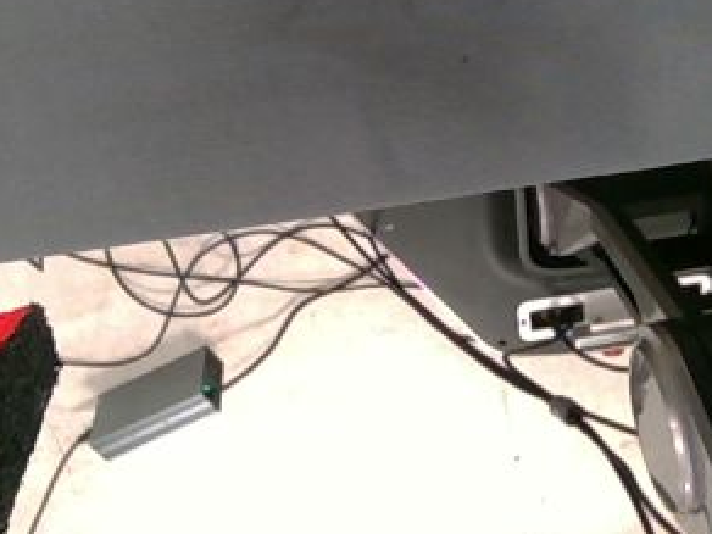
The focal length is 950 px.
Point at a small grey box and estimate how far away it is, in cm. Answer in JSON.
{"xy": [157, 403], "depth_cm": 141.9}
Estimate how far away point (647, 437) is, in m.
0.592
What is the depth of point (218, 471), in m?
1.615
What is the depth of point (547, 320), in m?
1.031
